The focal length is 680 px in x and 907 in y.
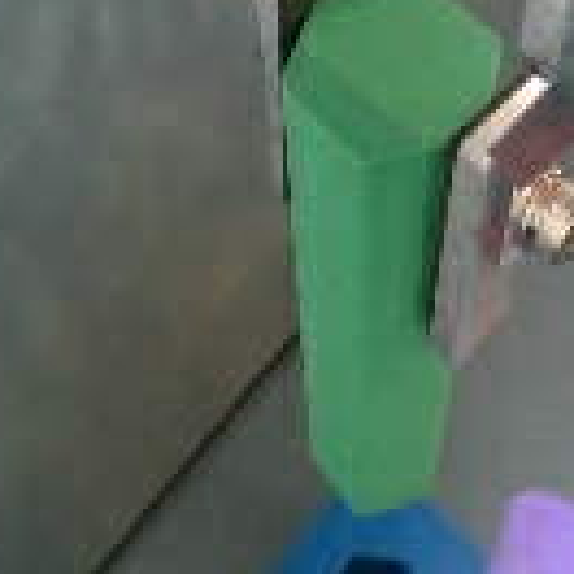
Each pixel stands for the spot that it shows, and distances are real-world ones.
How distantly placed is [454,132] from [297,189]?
3.5 centimetres

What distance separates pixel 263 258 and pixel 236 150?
0.049 m

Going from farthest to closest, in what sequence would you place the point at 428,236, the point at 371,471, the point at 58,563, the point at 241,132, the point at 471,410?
the point at 241,132 > the point at 471,410 > the point at 58,563 > the point at 371,471 > the point at 428,236

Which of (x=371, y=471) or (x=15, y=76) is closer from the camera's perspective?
(x=371, y=471)

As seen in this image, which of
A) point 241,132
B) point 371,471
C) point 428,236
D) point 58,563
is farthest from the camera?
point 241,132

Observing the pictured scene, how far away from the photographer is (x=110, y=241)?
36.4cm

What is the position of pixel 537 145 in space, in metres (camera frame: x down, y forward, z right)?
(-0.017, 0.109, 0.041)

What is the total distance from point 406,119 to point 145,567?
28.2cm

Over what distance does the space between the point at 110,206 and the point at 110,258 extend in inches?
0.80

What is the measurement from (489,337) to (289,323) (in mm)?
121

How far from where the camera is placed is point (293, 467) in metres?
0.373

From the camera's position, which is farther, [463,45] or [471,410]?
[471,410]

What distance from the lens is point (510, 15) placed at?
0.515 m

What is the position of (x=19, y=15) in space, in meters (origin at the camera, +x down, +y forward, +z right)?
(-0.098, 0.352, -0.130)

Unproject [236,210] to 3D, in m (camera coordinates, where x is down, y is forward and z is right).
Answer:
(-0.032, 0.400, -0.028)

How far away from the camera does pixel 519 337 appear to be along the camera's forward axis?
402 mm

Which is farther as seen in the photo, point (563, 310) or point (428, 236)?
point (563, 310)

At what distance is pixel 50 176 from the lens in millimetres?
353

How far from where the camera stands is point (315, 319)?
154 mm

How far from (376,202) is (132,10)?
29.5 centimetres

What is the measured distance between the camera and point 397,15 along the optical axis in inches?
5.31

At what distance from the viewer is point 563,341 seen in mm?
397

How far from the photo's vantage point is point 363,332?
13.8 cm
